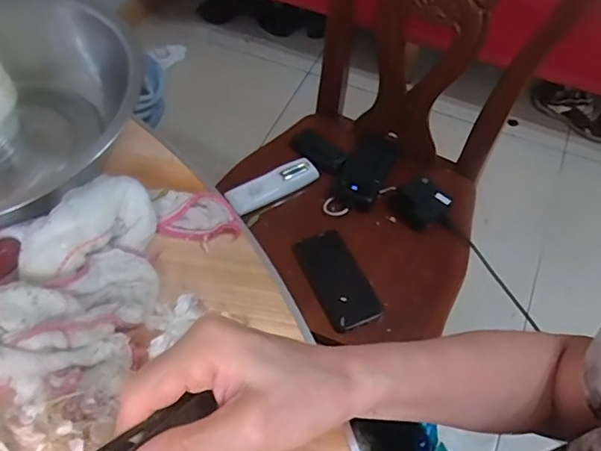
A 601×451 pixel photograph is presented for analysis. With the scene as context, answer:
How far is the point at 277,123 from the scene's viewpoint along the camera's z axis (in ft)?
5.67

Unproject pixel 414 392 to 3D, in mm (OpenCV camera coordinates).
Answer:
(69, 100, 308)

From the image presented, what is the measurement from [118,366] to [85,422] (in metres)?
0.04

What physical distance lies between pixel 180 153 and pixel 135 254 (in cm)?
97.3

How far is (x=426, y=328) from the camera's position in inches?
29.05

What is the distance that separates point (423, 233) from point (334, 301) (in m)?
0.19

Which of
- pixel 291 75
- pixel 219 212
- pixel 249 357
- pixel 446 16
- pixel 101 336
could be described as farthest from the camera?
pixel 291 75

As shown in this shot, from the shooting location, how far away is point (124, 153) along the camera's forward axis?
491mm

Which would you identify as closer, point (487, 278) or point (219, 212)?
point (219, 212)

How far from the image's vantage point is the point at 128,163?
1.600 ft

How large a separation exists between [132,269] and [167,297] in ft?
0.12

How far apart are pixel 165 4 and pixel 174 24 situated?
64mm

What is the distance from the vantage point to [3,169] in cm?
50.4

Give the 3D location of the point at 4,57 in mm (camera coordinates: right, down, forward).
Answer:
(-312, -177, 541)

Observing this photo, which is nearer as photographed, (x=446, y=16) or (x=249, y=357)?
(x=249, y=357)

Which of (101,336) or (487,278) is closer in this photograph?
(101,336)

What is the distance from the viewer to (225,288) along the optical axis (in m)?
0.41

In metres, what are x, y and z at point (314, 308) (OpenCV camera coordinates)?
(0.020, 0.118, 0.729)

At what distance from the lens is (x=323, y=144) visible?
906mm

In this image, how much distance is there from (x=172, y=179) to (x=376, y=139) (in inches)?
20.83

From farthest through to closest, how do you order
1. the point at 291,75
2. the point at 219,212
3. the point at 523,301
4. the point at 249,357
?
1. the point at 291,75
2. the point at 523,301
3. the point at 219,212
4. the point at 249,357

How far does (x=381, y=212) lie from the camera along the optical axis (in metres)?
0.83

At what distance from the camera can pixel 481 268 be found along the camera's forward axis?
2.563 feet
